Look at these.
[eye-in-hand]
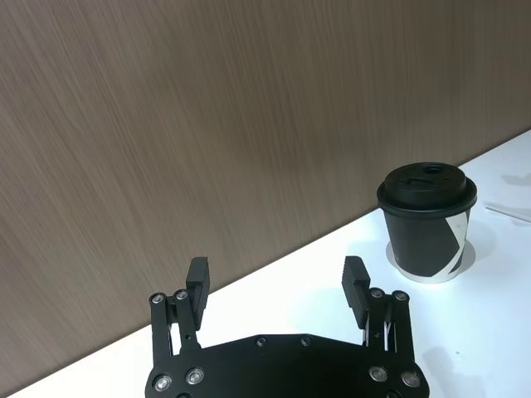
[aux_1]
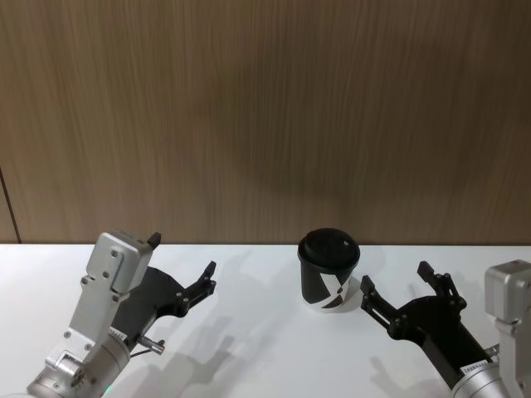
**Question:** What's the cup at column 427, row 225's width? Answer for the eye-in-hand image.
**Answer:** 3.2 inches

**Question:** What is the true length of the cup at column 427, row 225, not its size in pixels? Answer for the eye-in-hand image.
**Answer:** 4.8 inches

